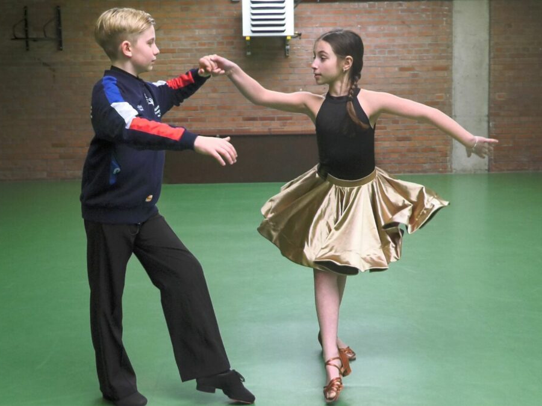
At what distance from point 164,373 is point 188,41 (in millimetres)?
7282

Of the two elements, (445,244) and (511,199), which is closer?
(445,244)

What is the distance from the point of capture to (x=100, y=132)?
2525 millimetres

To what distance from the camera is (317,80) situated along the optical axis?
10.0 ft

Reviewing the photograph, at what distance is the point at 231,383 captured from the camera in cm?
278

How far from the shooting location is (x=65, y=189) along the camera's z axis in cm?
909

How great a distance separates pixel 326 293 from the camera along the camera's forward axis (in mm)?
3011

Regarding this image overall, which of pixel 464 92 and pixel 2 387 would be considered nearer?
pixel 2 387

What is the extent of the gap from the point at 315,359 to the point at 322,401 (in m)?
0.47

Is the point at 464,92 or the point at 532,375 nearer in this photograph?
the point at 532,375

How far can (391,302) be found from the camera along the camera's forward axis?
4.14 metres

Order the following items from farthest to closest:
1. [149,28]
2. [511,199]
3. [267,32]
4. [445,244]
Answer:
[267,32] > [511,199] > [445,244] > [149,28]

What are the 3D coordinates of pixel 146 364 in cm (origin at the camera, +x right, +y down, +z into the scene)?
(-54, 71, 323)

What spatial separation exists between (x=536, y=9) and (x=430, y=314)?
7292 mm

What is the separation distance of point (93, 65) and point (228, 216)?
12.8ft

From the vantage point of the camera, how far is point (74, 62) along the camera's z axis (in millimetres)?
9815

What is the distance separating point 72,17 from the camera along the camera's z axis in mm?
9745

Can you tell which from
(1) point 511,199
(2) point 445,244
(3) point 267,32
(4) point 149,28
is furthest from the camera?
(3) point 267,32

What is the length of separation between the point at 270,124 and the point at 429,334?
6613 mm

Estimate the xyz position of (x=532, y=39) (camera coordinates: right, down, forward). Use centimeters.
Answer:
(349, -219, 991)

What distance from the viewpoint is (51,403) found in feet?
9.25

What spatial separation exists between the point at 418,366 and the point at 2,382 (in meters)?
1.72

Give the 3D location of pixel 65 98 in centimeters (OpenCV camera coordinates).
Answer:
(-275, -140, 990)
